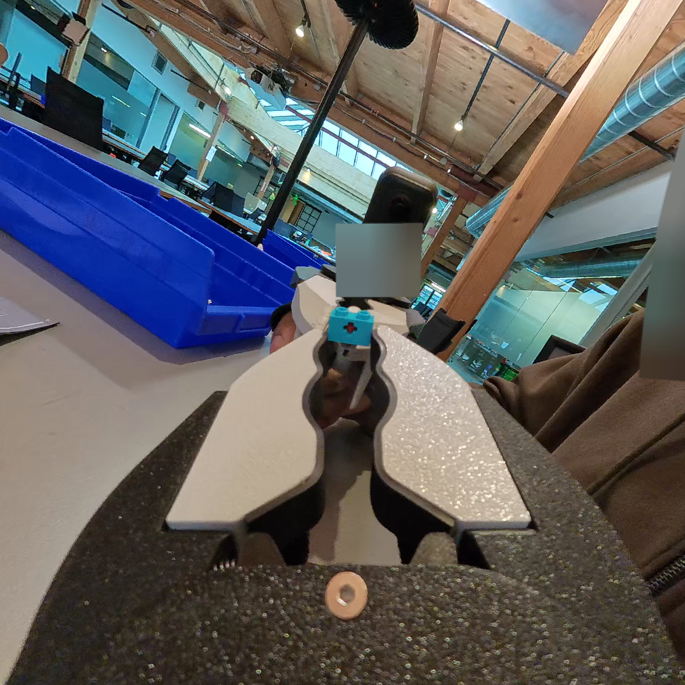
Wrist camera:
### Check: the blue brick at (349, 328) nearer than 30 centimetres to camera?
Yes.

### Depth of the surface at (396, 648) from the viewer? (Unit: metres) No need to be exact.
0.04

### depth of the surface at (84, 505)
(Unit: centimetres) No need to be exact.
16

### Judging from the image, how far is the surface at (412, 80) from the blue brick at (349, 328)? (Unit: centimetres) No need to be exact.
544

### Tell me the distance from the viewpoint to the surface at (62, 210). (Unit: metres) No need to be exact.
0.35

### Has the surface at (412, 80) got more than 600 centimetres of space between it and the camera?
No.

